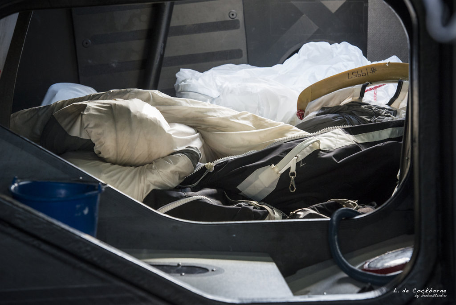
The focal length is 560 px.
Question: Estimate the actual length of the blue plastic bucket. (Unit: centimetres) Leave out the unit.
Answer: 25

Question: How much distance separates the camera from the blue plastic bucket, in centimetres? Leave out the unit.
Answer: 151

